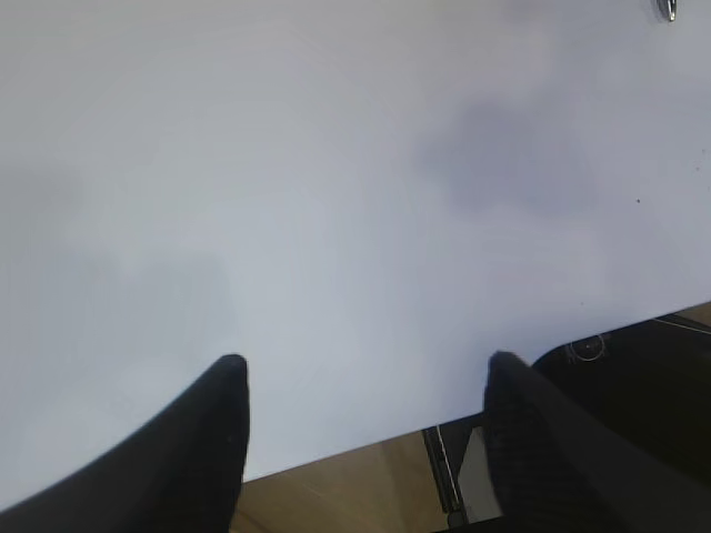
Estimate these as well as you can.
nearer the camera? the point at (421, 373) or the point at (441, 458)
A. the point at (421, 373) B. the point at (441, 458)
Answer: A.
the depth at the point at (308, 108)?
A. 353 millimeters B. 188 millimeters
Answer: A.
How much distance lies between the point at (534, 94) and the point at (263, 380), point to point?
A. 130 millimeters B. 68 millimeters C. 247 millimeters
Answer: C.
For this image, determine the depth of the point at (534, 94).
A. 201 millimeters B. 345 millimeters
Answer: B.
